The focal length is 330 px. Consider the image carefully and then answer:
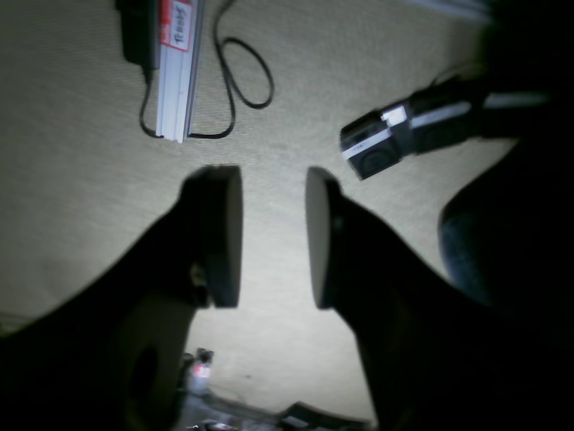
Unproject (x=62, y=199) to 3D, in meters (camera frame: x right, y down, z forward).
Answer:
(-0.633, -0.045, 0.895)

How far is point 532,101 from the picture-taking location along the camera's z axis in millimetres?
579

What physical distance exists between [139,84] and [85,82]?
0.427 feet

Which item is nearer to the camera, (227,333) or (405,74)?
(405,74)

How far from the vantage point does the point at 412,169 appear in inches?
28.93

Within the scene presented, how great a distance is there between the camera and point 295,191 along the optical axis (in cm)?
80.0

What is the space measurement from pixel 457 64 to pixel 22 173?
3.542 ft

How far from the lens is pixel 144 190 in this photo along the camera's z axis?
2.795ft

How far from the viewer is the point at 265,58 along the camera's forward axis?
0.646 meters

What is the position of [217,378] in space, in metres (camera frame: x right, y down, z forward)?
(-0.269, 0.633, 1.260)

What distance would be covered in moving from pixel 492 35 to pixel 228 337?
3.528 ft

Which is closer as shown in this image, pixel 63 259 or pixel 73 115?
pixel 73 115

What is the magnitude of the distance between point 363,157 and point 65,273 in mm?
1018

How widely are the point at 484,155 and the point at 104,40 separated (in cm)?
82.4

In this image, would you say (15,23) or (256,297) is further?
(256,297)

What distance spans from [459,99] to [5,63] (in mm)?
956

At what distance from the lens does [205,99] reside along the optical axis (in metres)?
0.700

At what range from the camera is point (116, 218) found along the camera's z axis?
2.994 feet

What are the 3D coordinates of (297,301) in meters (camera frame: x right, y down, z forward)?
(0.031, 0.260, 0.996)

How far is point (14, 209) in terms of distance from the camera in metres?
0.929

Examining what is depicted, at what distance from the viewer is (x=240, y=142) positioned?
74.9 centimetres
